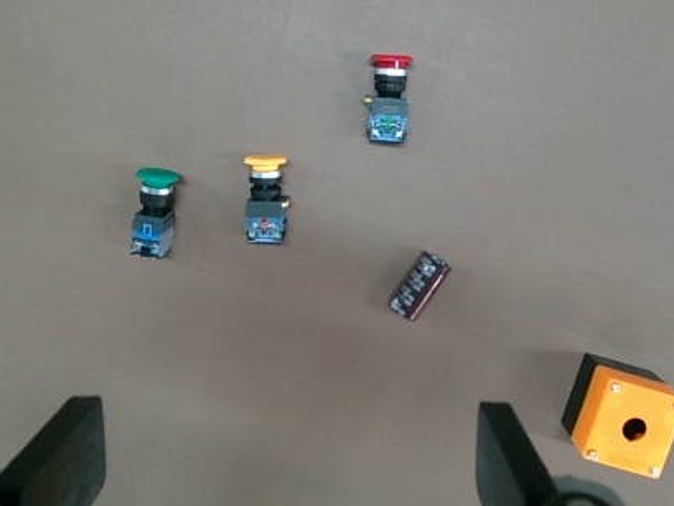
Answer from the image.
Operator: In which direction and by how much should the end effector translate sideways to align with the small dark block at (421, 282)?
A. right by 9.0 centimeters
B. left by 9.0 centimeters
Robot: A. right by 9.0 centimeters
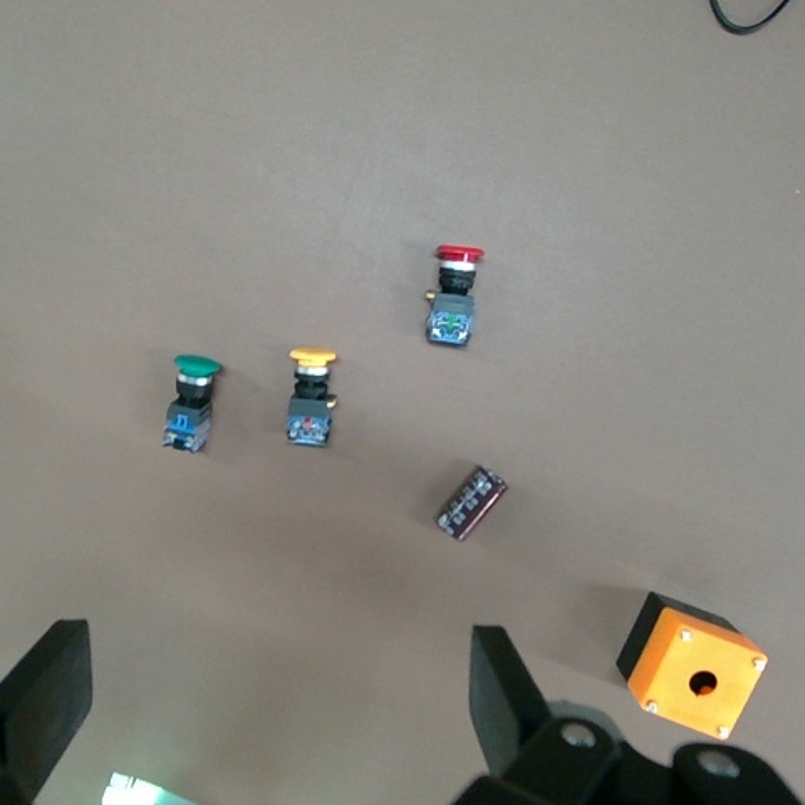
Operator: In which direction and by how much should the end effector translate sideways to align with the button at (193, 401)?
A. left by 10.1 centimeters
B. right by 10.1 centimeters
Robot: A. left by 10.1 centimeters
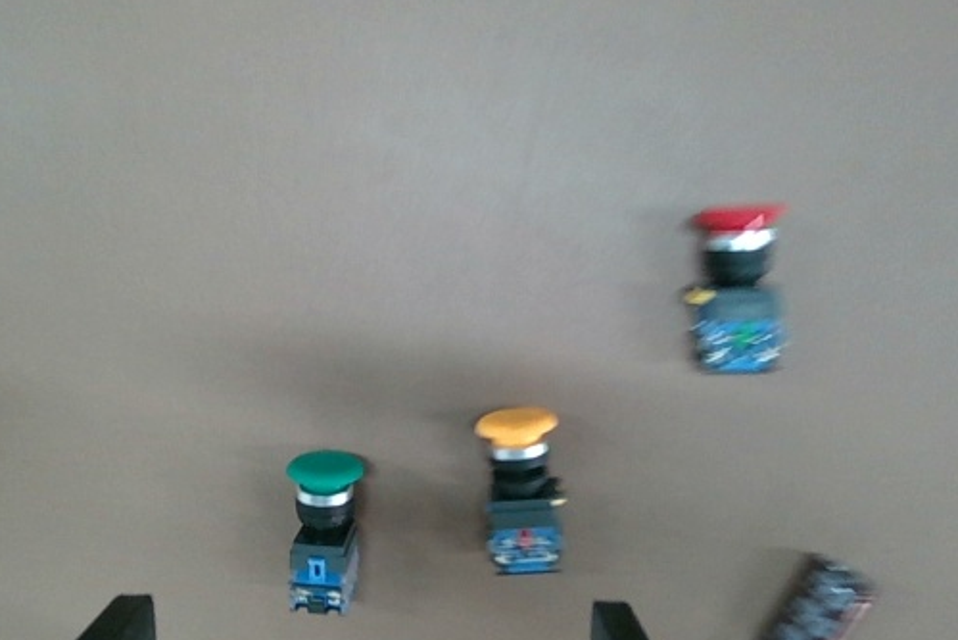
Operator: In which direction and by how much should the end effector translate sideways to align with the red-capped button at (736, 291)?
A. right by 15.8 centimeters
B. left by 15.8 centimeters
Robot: A. right by 15.8 centimeters
